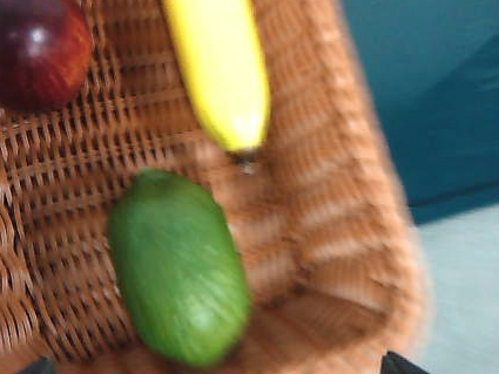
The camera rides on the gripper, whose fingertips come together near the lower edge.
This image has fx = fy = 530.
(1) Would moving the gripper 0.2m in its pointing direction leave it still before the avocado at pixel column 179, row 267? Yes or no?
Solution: No.
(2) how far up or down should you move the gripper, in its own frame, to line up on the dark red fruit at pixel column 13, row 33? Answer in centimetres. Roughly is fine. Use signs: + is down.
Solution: -7
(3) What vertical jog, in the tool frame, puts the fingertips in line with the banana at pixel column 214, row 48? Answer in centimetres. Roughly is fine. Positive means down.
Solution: -7
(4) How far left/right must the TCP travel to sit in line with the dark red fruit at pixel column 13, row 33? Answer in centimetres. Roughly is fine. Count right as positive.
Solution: -8
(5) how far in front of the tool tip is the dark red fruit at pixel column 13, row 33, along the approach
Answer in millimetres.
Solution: 115
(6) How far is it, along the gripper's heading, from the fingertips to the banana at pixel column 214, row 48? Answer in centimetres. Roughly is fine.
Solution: 15
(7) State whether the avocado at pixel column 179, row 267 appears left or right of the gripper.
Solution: left
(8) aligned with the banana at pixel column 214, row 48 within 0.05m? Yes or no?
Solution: No.
